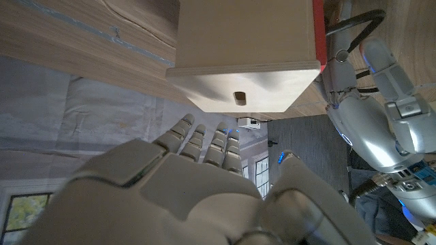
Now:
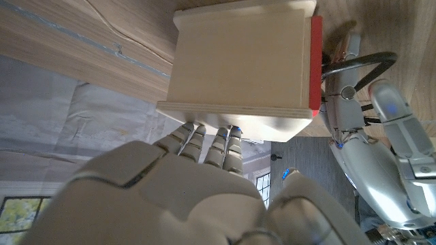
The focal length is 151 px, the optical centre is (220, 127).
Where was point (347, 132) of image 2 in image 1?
[342, 92]
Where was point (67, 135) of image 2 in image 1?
[67, 130]
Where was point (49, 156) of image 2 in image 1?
[51, 152]
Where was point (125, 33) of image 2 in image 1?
[122, 14]
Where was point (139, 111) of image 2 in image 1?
[136, 103]
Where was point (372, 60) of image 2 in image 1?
[363, 18]
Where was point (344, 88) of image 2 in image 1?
[338, 52]
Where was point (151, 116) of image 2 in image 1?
[149, 108]
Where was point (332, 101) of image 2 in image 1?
[328, 67]
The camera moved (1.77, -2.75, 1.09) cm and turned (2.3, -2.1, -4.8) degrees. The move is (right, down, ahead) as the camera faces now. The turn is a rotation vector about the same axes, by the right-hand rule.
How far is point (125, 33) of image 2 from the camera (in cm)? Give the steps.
Same point in image 1: (122, 14)
Lens distortion: small, but non-square pixels can throw off triangulation
Depth ≈ 21.9 cm
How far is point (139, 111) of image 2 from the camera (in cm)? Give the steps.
Same point in image 1: (136, 103)
Lens distortion: small
With the camera's turn undone = (136, 103) rotated by (-2.3, 2.1, 4.8) degrees = (146, 103)
Shift in y = 103 - 111 = -8 px, too small to triangulate
Depth ≈ 52.5 cm
